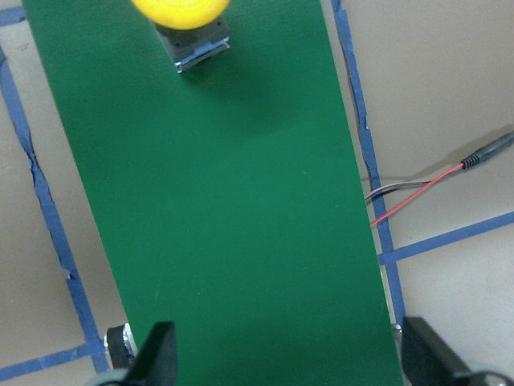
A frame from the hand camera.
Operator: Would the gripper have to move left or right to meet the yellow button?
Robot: Left.
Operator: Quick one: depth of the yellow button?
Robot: 13.3 cm.
